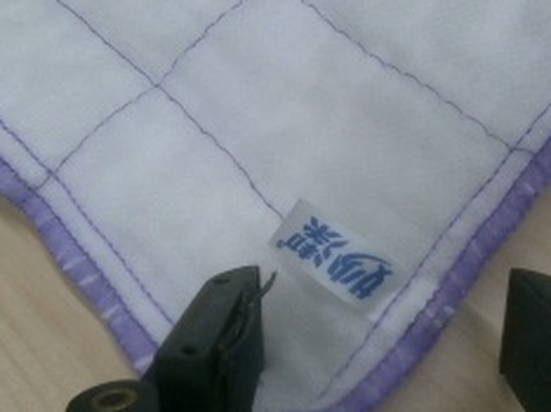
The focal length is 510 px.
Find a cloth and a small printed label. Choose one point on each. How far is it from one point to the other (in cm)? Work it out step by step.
Cloth: pixel (323, 135), depth ~ 11.7 cm
Small printed label: pixel (316, 243), depth ~ 9.8 cm
Offset in the image plane ~ 2.6 cm
Depth offset = 11.7 - 9.8 = 1.9 cm
Distance = sqrt(offset in the image plane**2 + depth offset**2) = sqrt(2.6**2 + 1.9**2) = 3.2 cm
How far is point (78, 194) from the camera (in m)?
0.12
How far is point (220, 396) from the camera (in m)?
0.07
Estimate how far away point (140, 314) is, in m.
0.10
